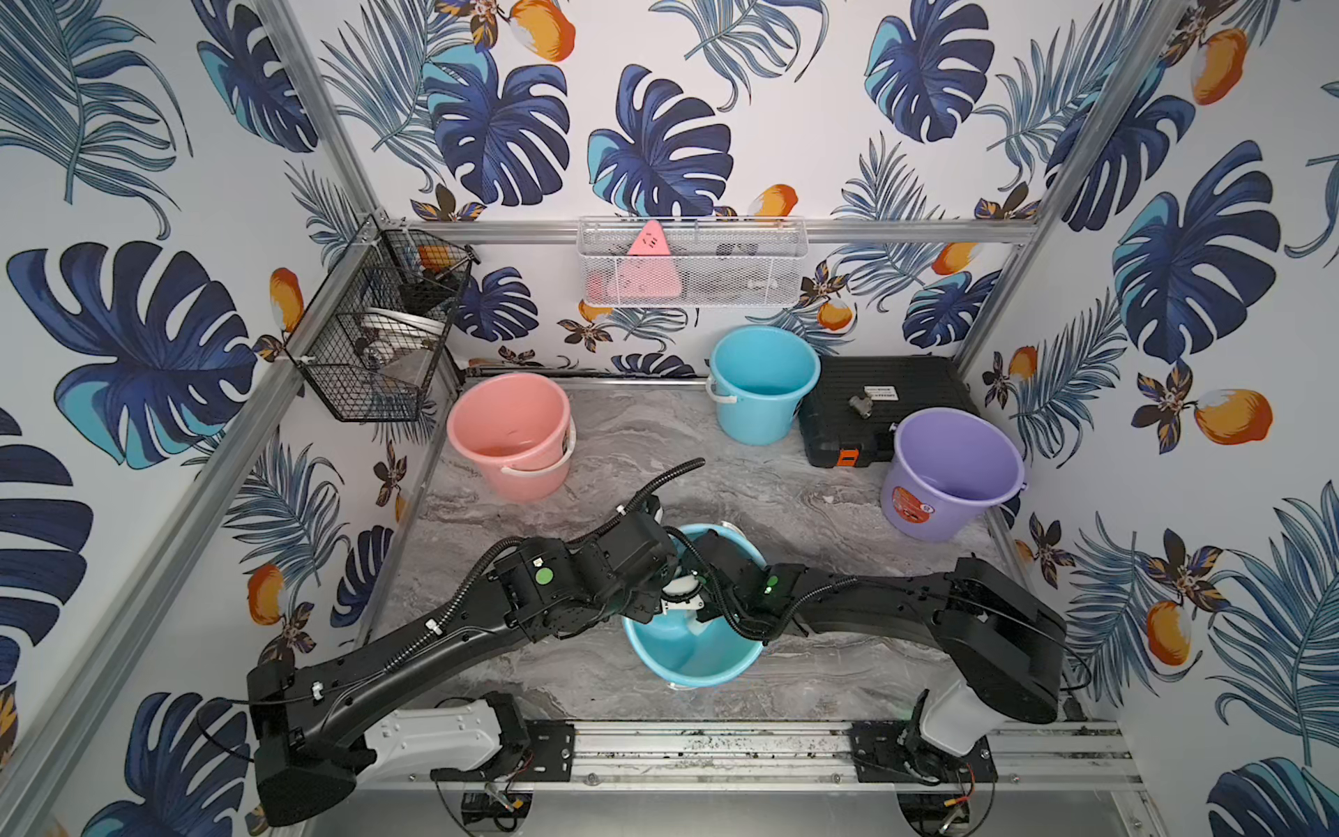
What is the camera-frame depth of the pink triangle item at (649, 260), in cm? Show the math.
True size ≈ 13.7 cm
Opposite edges: (649, 221), (649, 299)
Apparent size = 299 - 221 = 78 px
Focal length ≈ 520 px
Depth = focal length × true size / apparent size = 520 × 13.7 / 78 = 91.3 cm
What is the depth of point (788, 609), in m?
0.588
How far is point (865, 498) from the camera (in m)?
1.048
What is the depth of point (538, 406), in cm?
99.6
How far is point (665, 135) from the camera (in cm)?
83.4
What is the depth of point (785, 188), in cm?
90.2
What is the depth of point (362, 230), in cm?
91.4
